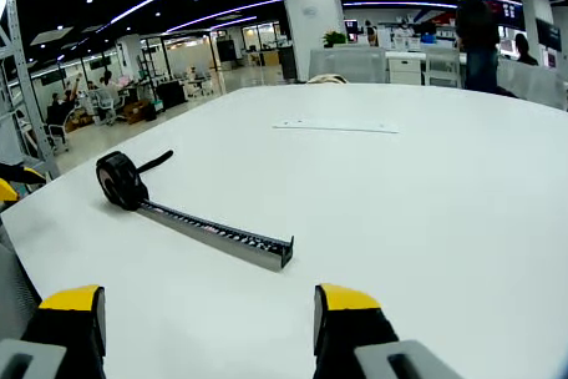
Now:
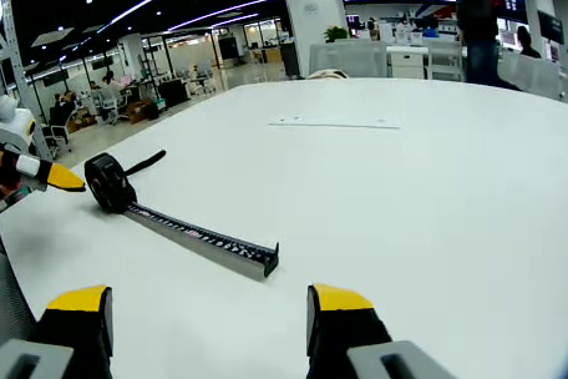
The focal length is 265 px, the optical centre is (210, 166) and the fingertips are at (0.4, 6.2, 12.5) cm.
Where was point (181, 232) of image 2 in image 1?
[197, 228]
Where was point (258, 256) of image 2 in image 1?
[274, 249]
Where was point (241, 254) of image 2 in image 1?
[257, 247]
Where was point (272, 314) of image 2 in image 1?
[285, 307]
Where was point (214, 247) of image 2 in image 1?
[231, 241]
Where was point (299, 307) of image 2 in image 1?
[307, 305]
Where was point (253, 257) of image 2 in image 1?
[270, 249]
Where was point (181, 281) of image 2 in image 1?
[199, 273]
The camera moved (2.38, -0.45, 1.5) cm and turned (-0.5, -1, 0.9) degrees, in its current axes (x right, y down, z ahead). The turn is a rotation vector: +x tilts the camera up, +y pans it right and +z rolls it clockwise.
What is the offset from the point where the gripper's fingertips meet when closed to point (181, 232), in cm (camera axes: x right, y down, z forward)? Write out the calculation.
Match in image 1: (197, 228)
Lens distortion: small
Corrected for the turn = (197, 228) rotated by (0.5, 1, -0.9) degrees = (203, 226)
Parallax in x = 203 - 181 = 22 px
Pixels from centre = 203 - 210 = -7 px
Depth = (focal length * move right - pixels from centre * move ahead) / parallax = (265 * 2.38 - (-7) * 1.5) / 22 = (630.7 - (-10.5)) / 22 = 641.2 / 22 = 29.1 cm
Right of the camera ~ -3.3 cm
Down from the camera ~ 7.5 cm
Offset = (right, down, depth) - fingertips = (-3.3, 7.5, 29.1) - (0.4, 6.2, 12.5) = (-3.7, 1.3, 16.6) cm
Would the fingertips close on that exact spot? no
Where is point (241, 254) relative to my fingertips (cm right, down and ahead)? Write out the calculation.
Match in image 1: (257, 247)
Lens distortion: too large to triangulate
Depth ~ 23.1 cm
Right of the camera ~ 2.8 cm
Down from the camera ~ 8.1 cm
Offset = (right, down, depth) - fingertips = (2.8, 8.1, 23.1) - (0.4, 6.2, 12.5) = (2.4, 1.9, 10.6) cm
Would the fingertips close on that exact spot? no
